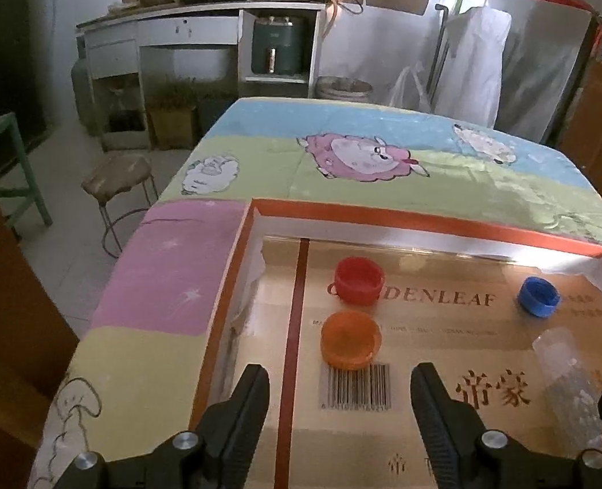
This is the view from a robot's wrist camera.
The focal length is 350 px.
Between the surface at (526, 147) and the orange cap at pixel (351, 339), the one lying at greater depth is the surface at (526, 147).
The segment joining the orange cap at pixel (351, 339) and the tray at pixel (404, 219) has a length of 99 millimetres.
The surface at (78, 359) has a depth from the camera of 168 millimetres.
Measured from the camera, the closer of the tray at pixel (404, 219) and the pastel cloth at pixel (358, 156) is the tray.
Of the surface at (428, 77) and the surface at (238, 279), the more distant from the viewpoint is the surface at (428, 77).
